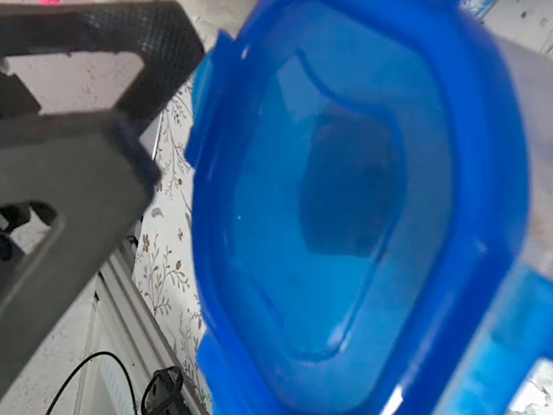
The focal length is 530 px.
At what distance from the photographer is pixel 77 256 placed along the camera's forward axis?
87 mm

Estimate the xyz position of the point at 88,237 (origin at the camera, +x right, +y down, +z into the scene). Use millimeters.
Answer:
(-30, 4, 86)

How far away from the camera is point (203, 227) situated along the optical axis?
5.08 inches

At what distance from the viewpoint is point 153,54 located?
0.456ft

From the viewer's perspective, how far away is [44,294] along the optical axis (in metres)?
0.089

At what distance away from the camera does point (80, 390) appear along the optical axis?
0.713 metres

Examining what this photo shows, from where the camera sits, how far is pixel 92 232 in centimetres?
8.5

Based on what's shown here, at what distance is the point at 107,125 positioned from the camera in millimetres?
80

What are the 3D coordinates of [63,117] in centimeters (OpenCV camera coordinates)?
(-3.3, -1.3, 8.2)

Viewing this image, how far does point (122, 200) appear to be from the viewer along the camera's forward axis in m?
0.084

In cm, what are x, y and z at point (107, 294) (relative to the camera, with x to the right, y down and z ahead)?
(-20.2, 9.7, 65.0)

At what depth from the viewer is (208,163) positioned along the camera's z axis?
12.8 cm
